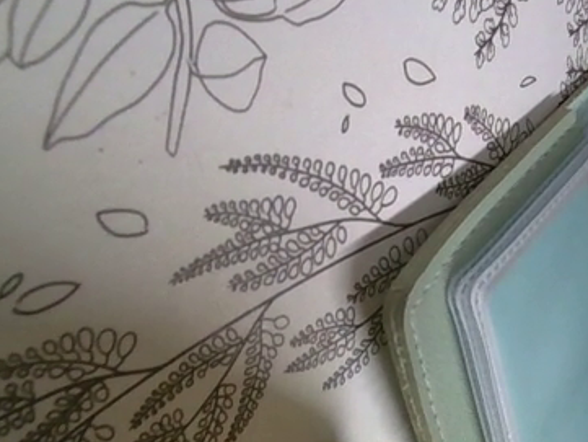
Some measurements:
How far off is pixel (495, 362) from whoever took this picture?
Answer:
0.096 m
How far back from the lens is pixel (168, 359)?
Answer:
0.072 m
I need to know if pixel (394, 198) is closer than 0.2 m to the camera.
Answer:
yes
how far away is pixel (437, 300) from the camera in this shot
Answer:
0.090 m
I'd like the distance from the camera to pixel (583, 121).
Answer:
0.114 m
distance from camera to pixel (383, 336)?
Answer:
0.095 m
